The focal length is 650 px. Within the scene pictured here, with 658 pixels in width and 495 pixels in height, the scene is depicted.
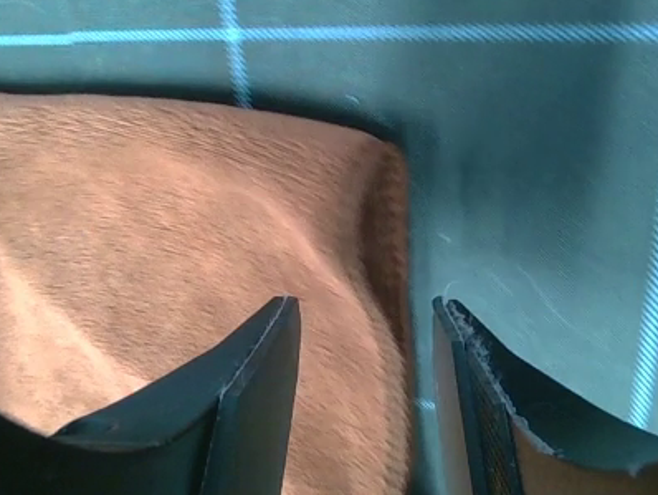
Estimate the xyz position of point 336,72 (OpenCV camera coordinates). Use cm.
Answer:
(0.2, -4.2, 15.3)

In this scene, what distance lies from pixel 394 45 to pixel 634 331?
0.088 metres

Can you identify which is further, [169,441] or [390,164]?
[390,164]

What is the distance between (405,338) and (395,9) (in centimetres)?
8.5

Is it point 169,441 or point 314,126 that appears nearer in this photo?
point 169,441

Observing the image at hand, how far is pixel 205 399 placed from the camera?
8.7cm

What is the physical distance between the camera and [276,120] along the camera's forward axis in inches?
6.30

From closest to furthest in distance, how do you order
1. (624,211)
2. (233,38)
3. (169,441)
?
1. (169,441)
2. (624,211)
3. (233,38)

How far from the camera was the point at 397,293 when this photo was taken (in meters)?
0.169

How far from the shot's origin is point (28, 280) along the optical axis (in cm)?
22.6

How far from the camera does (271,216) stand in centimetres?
16.9

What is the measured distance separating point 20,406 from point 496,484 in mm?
238

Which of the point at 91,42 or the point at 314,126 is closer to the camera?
the point at 314,126

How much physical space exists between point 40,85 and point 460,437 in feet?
0.536

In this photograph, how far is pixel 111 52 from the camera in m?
0.180

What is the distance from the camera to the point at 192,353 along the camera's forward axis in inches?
8.16

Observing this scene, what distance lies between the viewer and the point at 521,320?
16.3 centimetres

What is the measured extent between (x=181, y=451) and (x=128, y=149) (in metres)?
0.133

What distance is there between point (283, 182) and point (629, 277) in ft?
0.278

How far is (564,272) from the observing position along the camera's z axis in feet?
0.496

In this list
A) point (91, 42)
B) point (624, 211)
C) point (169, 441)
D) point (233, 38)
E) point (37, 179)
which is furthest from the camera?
point (37, 179)

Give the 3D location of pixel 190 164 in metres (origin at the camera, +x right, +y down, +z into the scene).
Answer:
(-0.036, -0.022, 0.173)

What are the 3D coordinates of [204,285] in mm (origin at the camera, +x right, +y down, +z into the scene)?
(-37, 11, 196)
